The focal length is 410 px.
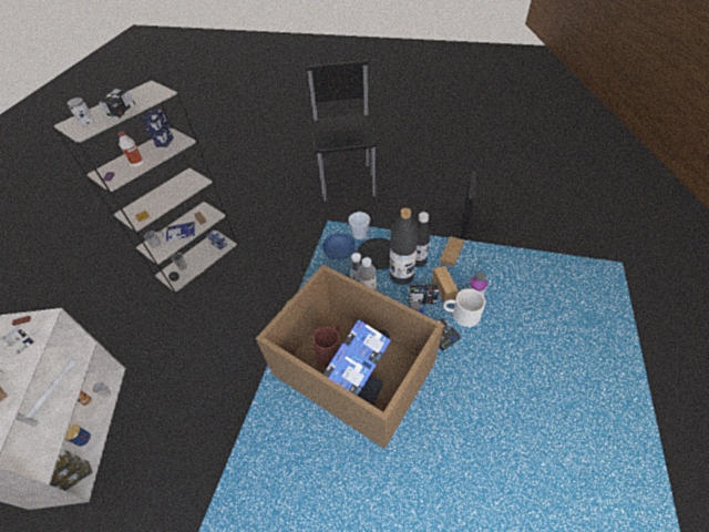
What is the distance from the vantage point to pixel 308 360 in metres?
1.270

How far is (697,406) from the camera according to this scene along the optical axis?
2021mm

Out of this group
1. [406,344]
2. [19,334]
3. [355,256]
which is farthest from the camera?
[19,334]

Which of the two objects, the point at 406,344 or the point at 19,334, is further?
the point at 19,334

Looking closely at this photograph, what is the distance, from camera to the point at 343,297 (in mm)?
1271

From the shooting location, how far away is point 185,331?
2.442m

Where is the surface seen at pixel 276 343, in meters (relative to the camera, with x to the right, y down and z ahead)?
(-0.222, 0.219, 1.157)

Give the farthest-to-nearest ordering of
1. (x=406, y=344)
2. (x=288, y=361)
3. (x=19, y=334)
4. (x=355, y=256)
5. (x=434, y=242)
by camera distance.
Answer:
(x=19, y=334) → (x=434, y=242) → (x=355, y=256) → (x=406, y=344) → (x=288, y=361)

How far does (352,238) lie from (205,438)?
1.306m

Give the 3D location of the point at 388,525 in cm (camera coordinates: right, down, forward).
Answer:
(8.2, 62.7, 98.3)

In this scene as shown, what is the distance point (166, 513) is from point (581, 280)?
199.0cm

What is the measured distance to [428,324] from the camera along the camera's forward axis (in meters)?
1.096

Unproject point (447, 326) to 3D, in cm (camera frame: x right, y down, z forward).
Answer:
(29.4, 19.2, 129.6)

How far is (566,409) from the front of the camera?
1139 mm

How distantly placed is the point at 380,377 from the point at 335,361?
25.8 cm

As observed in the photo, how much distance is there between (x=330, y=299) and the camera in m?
1.336

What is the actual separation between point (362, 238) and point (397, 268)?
26.7cm

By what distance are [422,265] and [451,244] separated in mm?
145

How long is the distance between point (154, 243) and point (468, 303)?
197.2cm

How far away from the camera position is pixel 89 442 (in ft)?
6.698

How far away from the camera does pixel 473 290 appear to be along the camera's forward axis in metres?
1.313

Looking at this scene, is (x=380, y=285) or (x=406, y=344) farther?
(x=380, y=285)
